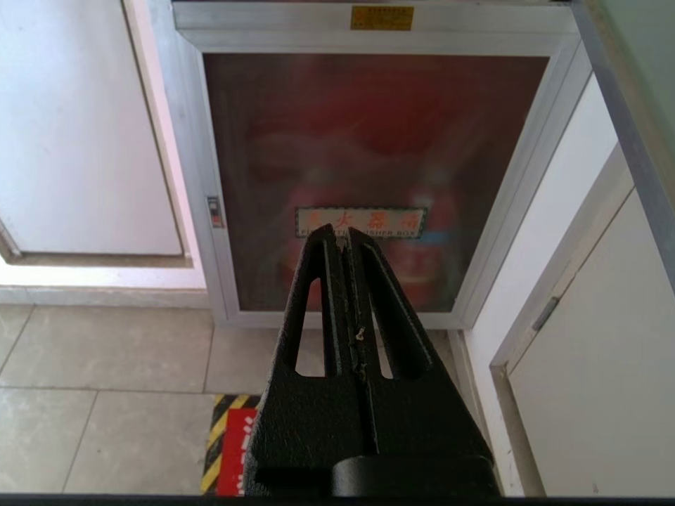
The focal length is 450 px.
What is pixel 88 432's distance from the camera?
1.14 meters

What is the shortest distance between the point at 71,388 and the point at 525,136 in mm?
1289

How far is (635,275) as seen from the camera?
694 mm

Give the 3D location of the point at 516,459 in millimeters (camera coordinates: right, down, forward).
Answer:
(369, 428, 976)

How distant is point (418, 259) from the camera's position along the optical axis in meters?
1.08

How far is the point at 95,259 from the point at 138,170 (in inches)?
14.82

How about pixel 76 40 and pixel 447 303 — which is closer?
pixel 76 40

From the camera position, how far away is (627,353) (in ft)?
2.33

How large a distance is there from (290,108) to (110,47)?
0.44m

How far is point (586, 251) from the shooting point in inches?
31.61

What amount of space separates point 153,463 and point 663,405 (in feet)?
3.47

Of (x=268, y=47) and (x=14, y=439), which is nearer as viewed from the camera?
(x=268, y=47)

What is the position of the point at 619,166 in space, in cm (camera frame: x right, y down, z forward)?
(42.1, -13.0, 71.6)

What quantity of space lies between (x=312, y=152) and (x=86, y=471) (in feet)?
3.13

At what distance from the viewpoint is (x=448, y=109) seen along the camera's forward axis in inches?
31.79

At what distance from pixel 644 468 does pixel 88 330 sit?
54.31 inches

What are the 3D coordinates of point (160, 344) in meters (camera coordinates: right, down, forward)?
(-0.534, 0.275, 1.336)

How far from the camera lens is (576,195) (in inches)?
31.74

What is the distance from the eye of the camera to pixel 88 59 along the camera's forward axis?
0.91 metres

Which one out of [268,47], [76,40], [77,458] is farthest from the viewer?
[77,458]

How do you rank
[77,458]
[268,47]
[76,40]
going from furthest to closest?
[77,458]
[76,40]
[268,47]

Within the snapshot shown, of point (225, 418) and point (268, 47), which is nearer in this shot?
point (268, 47)

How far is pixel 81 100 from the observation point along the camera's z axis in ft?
3.19
